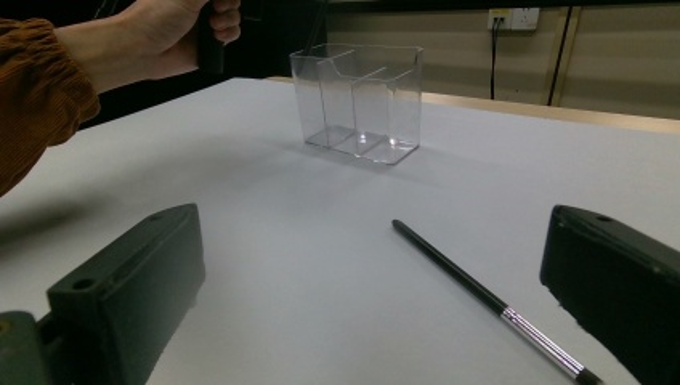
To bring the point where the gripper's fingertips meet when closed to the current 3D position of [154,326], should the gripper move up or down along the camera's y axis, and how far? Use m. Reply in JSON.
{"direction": "down", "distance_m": 0.019}

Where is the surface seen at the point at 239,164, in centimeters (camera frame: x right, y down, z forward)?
(-11.1, -3.0, 38.7)

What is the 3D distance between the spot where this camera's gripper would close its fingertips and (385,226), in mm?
160

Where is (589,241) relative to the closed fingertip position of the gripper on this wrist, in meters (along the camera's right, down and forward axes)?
(0.047, 0.004, -0.036)

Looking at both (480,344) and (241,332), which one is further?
(241,332)

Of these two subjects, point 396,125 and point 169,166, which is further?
point 169,166

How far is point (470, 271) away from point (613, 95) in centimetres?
143.1

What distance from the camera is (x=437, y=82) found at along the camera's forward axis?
1576 mm

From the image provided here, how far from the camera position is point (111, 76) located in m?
0.29

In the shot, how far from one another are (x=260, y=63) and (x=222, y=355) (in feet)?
3.82

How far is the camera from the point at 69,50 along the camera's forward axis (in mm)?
273

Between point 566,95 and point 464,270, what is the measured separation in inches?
56.35

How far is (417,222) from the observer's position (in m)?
0.27

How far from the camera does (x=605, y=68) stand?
1.23 metres

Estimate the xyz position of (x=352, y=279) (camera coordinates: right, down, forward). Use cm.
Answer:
(0.8, 5.7, 22.6)

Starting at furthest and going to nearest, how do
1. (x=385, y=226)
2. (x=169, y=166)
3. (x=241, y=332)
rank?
(x=169, y=166) > (x=385, y=226) > (x=241, y=332)

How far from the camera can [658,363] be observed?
64mm

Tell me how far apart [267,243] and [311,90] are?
177mm

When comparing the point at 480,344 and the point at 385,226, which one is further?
the point at 385,226

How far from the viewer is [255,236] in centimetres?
27.5

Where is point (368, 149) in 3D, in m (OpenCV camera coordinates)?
(0.029, -0.042, 0.353)

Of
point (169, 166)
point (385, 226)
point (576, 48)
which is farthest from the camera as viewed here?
point (576, 48)

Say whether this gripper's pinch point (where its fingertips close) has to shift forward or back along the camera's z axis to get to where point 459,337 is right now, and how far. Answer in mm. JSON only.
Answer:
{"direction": "forward", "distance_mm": 71}

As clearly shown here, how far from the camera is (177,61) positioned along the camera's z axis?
1.098 ft

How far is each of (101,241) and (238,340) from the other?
6.82 inches

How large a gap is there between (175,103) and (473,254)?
580 mm

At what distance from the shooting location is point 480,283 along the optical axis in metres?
0.21
